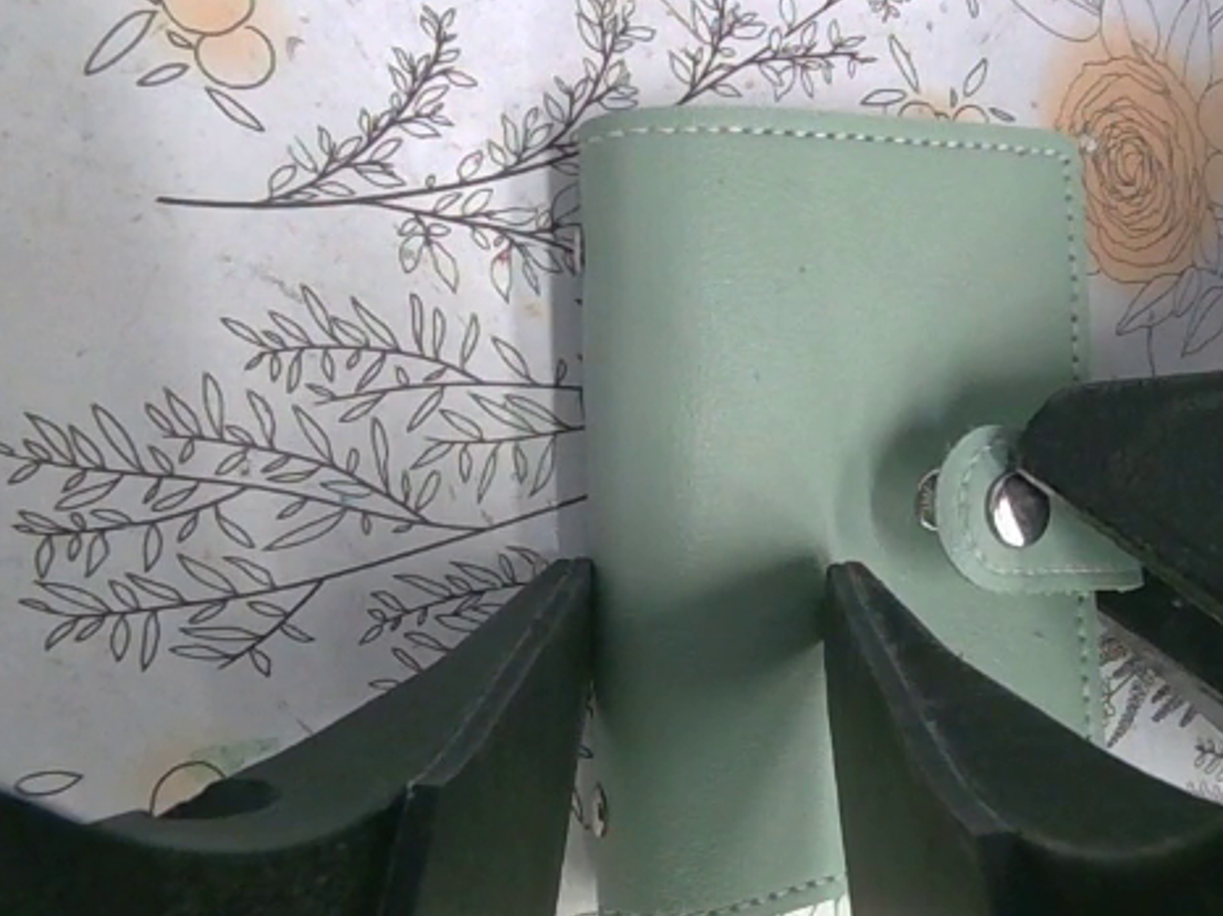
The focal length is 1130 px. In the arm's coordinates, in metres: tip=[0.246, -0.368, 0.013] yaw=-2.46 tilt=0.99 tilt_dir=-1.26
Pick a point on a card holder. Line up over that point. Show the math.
Card holder: pixel (828, 297)
Spot straight below the gripper: (708, 581)
Gap right in the image ~ 0.013 m
Gap up in the image ~ 0.037 m
Image right, in the arm's axes = (cos(yaw), sin(yaw)) = (cos(-2.46), sin(-2.46)) = (-0.777, -0.630)
Image up, in the arm's axes = (-sin(yaw), cos(yaw)) = (0.630, -0.777)
Move = gap right * image right + gap up * image up = 0.013 * (-0.777, -0.630) + 0.037 * (0.630, -0.777) = (0.013, -0.037) m
New position = tip + move = (0.246, -0.368) + (0.013, -0.037) = (0.259, -0.405) m
Length of the move = sqrt(0.013**2 + (-0.037)**2) = 0.039 m
Lined up before moving (within 0.02 m)? 0.039 >= 0.02, so no
